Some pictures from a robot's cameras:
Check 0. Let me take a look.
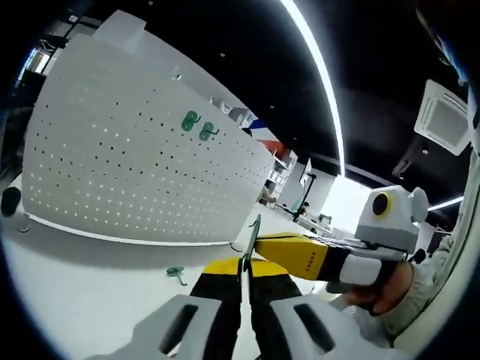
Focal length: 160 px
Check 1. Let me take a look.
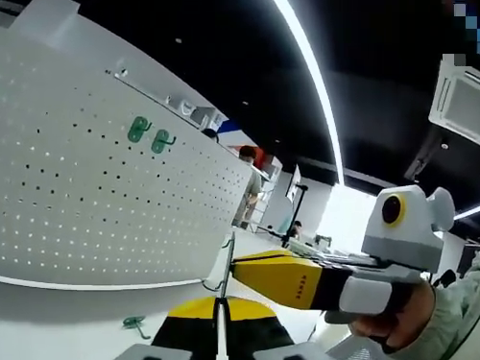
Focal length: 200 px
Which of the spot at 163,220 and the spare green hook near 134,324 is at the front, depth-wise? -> Looking at the spot at 163,220 and the spare green hook near 134,324, what sits nearer the lens is the spare green hook near 134,324.
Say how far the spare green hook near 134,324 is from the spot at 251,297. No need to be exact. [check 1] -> The distance from the spare green hook near 134,324 to the spot at 251,297 is 40 centimetres.
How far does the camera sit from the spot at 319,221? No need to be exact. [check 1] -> In camera coordinates, the spot at 319,221 has a depth of 532 centimetres.
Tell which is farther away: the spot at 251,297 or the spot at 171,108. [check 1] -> Looking at the spot at 251,297 and the spot at 171,108, the one further back is the spot at 171,108.
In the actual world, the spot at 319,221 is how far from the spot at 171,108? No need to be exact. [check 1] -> The actual distance between the spot at 319,221 and the spot at 171,108 is close to 469 centimetres.
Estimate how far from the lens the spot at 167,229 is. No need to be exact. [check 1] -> The distance between the lens and the spot at 167,229 is 40 centimetres.
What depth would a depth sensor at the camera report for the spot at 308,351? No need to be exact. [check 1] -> Relative to the camera, the spot at 308,351 sits at a depth of 5 centimetres.
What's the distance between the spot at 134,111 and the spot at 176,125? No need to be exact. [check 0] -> A string stretched from the spot at 134,111 to the spot at 176,125 would measure 9 centimetres.
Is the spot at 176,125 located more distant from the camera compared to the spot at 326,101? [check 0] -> No
